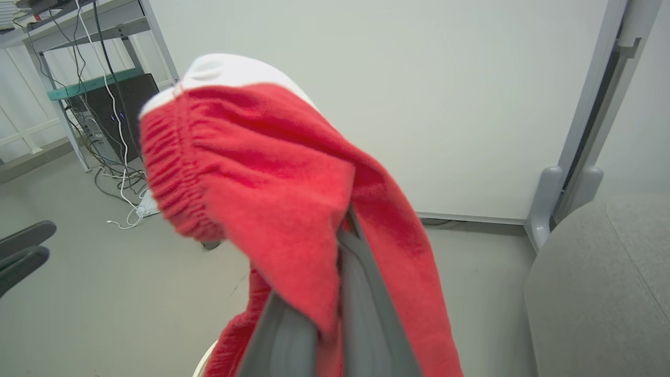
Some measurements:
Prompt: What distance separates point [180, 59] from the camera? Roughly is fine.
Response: 68 cm

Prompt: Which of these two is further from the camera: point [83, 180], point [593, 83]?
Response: Point [83, 180]

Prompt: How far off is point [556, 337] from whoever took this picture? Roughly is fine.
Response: 32 cm

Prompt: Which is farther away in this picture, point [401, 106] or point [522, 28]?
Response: Point [401, 106]

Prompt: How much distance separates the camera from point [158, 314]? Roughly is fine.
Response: 67 cm

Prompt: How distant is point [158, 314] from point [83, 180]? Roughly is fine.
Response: 140 cm

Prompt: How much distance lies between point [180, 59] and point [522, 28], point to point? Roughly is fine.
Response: 80 cm

